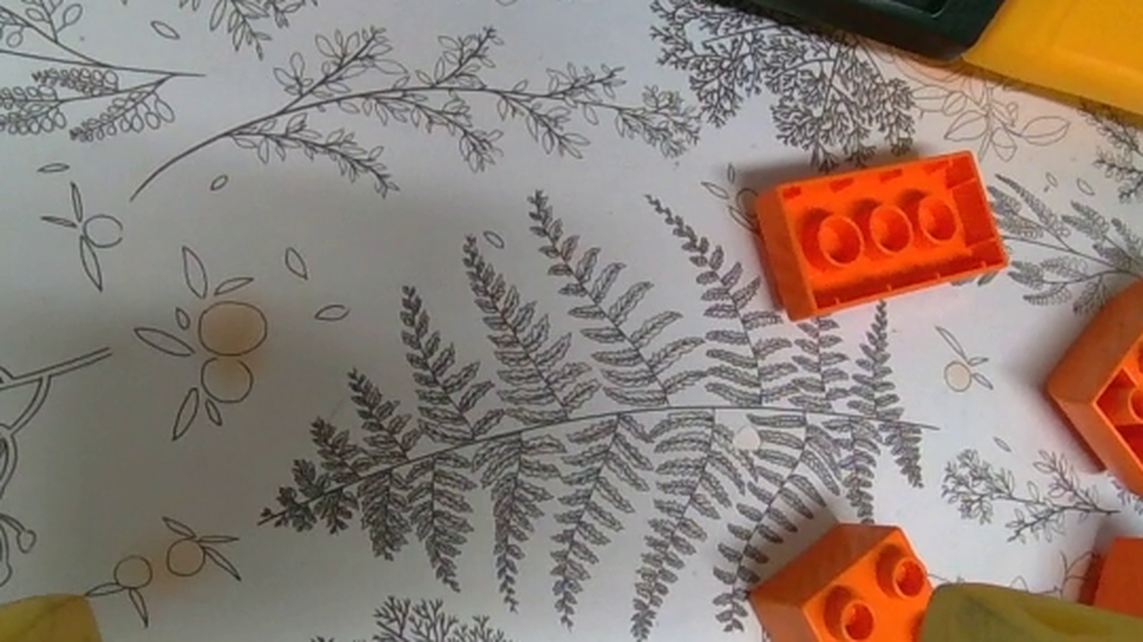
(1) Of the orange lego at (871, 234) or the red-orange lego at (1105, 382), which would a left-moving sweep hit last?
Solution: The orange lego.
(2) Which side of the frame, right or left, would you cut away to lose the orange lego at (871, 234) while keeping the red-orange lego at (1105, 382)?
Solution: Left.
